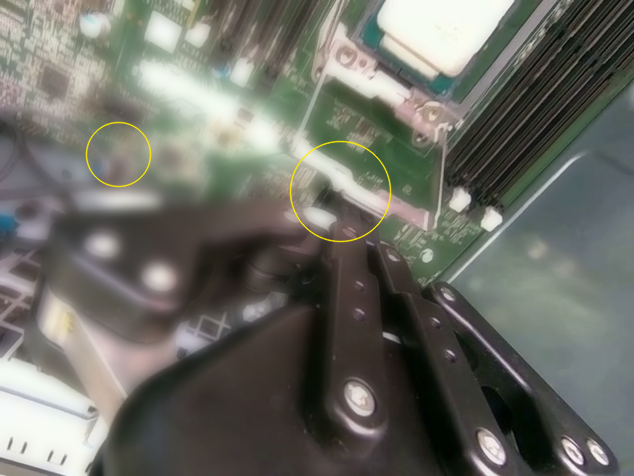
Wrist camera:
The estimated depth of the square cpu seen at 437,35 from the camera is 6.2 in.
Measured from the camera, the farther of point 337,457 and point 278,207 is point 278,207.
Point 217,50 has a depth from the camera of 6.0 in.
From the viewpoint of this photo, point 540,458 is 3.3 in away.
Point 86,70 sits 6.9 in from the camera.
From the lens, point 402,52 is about 6.4 in away.
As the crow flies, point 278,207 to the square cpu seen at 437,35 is 4.0 in.
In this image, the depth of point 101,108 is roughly 7.2 in.
